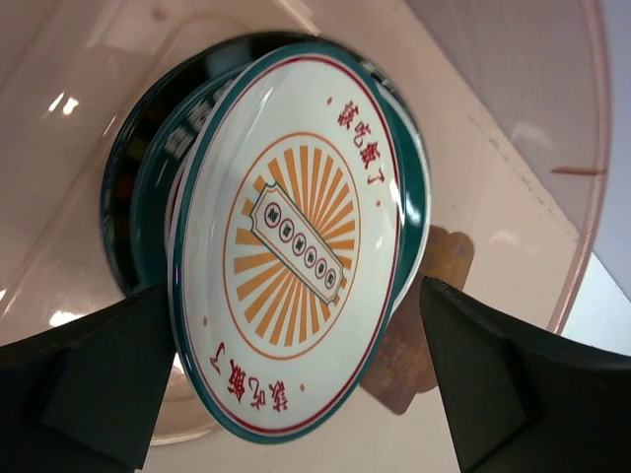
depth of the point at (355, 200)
approximately 17 cm

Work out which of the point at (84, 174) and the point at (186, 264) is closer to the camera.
the point at (186, 264)

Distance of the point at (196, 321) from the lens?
approximately 12 cm

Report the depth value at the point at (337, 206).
approximately 16 cm

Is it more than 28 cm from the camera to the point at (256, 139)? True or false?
false

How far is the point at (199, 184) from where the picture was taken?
approximately 11 cm

